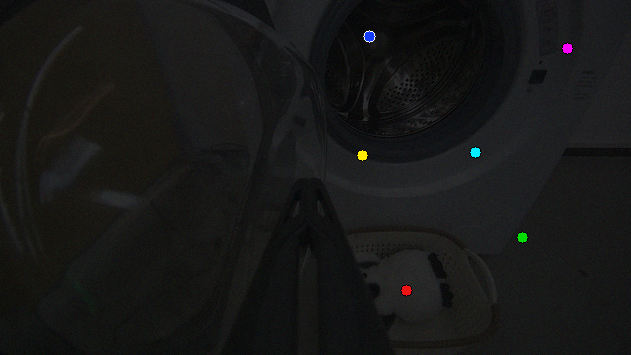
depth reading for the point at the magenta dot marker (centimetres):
33.7
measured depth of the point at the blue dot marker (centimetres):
69.2
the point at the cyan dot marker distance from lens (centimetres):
46.4
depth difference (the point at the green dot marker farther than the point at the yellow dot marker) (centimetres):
18.3
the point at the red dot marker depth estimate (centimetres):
47.6
